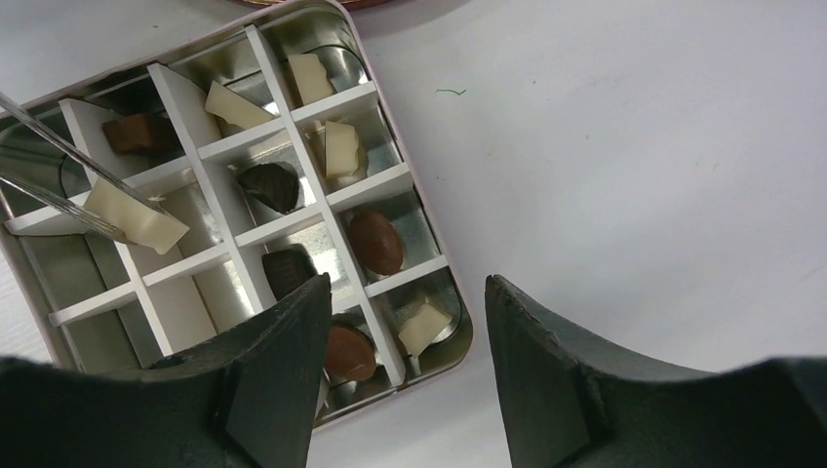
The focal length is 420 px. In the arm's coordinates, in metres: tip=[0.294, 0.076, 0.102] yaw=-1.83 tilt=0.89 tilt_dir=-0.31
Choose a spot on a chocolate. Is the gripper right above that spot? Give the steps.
Chocolate: at (268, 180)
Where the gripper would land: (402, 272)
Offset right in the image ~ -0.067 m
Offset up in the image ~ 0.044 m
Image right, in the arm's axes = (cos(yaw), sin(yaw)) = (cos(-1.83), sin(-1.83)) = (-0.256, -0.967)
Image up, in the arm's axes = (-sin(yaw), cos(yaw)) = (0.967, -0.256)
Move = offset right * image right + offset up * image up = -0.067 * (-0.256, -0.967) + 0.044 * (0.967, -0.256) = (0.060, 0.054) m
Goal = tip + move = (0.294, 0.076) + (0.060, 0.054) = (0.354, 0.130) m
Distance to move = sqrt(0.060**2 + 0.054**2) = 0.081 m
Lined up (within 0.02 m)? 0.081 >= 0.02, so no
